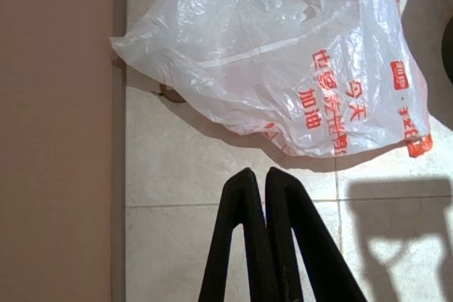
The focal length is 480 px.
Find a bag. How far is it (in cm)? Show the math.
Location: (268, 33)
Edge pixels: (113, 47), (407, 47)
Size in pixels = 407 - 113 = 294 px
True size ~ 37.9 cm
Depth = focal length * true size / size in pixels = 480 * 37.9 / 294 = 61.9 cm
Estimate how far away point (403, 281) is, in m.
0.648
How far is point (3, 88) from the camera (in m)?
0.384
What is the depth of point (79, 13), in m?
0.546
